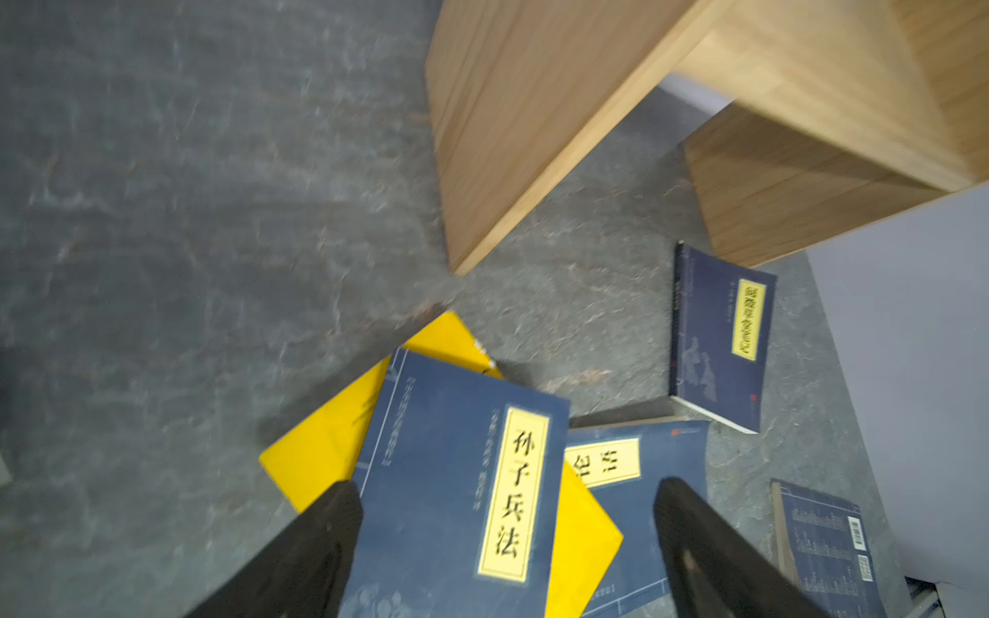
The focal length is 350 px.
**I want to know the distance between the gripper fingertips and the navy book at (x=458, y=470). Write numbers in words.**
One hundred thirty-nine millimetres

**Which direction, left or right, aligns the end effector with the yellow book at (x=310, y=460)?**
Left

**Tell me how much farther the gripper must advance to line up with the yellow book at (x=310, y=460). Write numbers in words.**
Eighty-one millimetres

